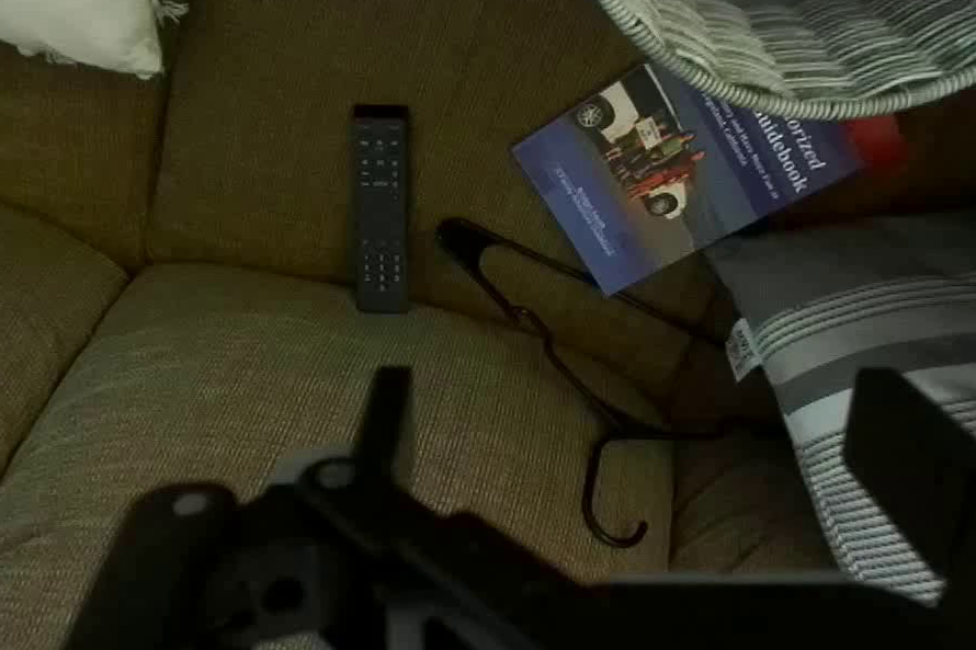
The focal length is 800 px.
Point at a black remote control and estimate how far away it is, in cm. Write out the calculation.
Pixel: (378, 121)
Edge pixels: (380, 105), (381, 312)
Apparent size = √((381 - 380)² + (312 - 105)²) = 207 px
Physical size ≈ 18.0 cm
Distance = focal length × physical size / apparent size = 800 × 18.0 / 207 = 69.6 cm
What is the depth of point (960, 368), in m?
0.544
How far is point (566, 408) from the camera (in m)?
0.670
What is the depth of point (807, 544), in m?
0.618
